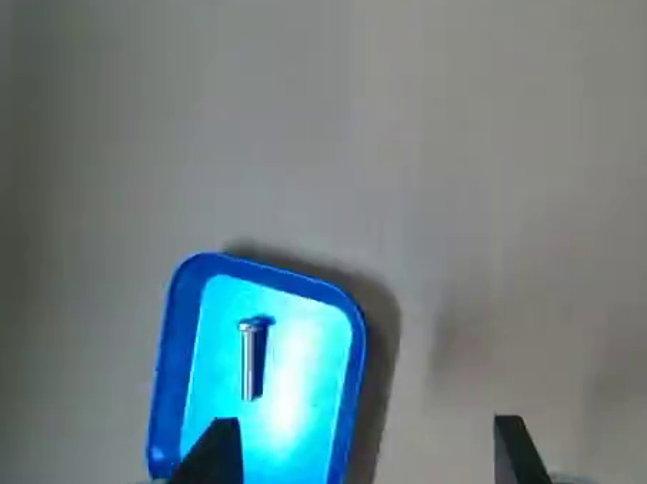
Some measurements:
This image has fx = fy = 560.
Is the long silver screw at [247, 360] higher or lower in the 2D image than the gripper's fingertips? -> In the 2D image, the long silver screw at [247, 360] appears higher than the gripper's fingertips.
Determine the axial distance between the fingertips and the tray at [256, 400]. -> Close to 2.6 inches.
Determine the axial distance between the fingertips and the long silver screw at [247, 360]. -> Close to 2.3 inches.
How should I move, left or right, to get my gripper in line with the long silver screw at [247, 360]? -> left
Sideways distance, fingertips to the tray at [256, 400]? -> Around 2.0 inches left.
